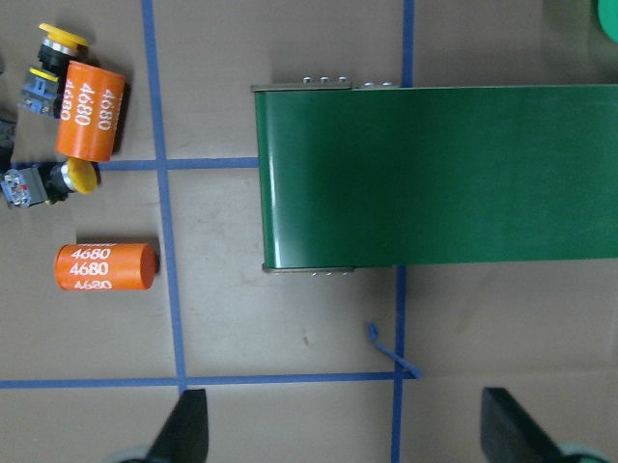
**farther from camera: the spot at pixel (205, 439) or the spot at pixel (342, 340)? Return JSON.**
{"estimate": "spot at pixel (342, 340)"}

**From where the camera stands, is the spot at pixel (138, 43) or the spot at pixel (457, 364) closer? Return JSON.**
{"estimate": "spot at pixel (138, 43)"}

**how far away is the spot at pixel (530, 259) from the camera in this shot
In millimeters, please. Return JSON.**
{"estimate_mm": 396}

